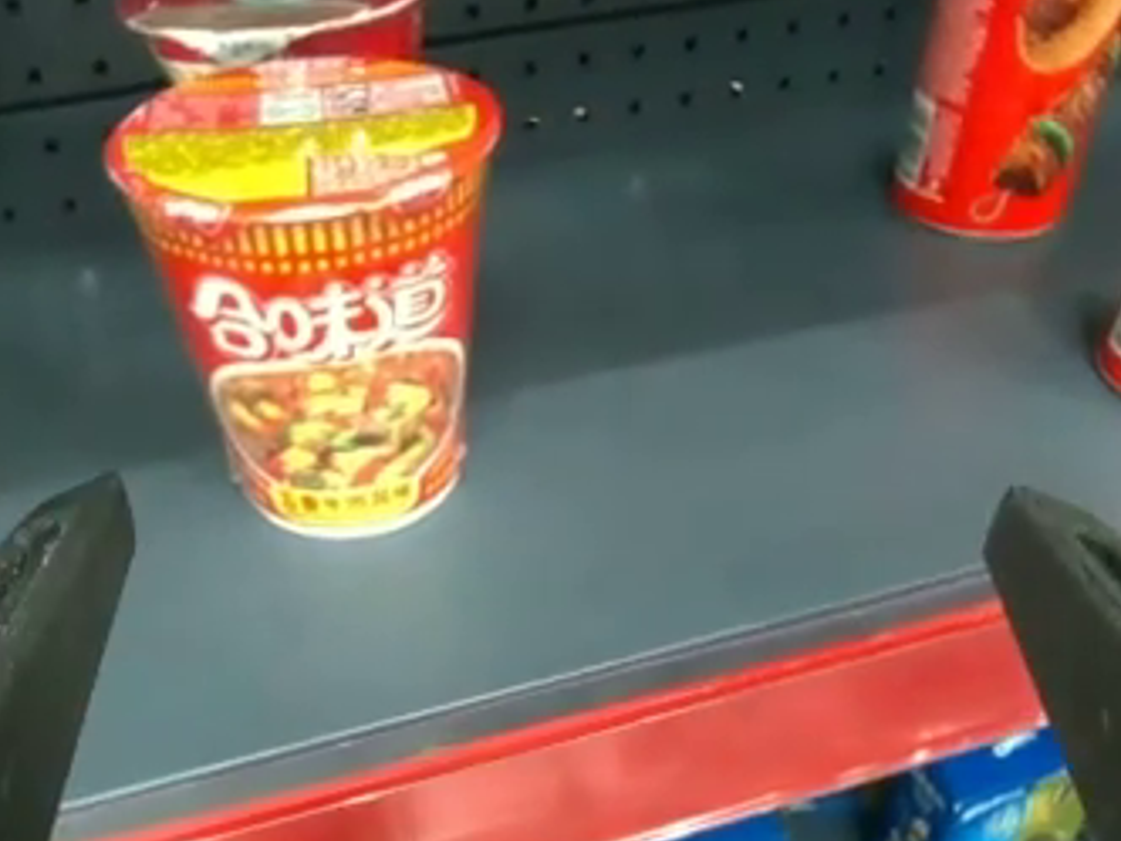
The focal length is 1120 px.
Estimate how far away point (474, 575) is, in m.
0.31
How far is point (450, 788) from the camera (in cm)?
26.6
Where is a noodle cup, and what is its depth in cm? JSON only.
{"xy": [295, 167], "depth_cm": 25.1}
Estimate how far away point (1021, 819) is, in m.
0.61
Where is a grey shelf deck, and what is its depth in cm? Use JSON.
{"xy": [785, 376], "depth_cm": 37.1}
